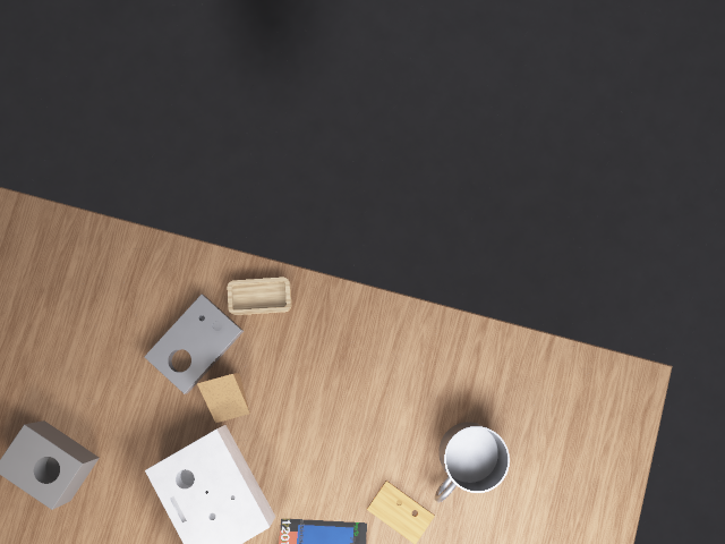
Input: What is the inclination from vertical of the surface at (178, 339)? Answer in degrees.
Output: 90 degrees
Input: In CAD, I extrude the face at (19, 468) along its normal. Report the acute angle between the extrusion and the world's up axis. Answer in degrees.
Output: 0 degrees
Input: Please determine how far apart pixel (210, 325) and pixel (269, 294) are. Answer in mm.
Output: 98 mm
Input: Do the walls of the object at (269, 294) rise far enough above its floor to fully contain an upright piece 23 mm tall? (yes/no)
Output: no
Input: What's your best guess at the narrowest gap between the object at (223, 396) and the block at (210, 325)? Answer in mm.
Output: 9 mm
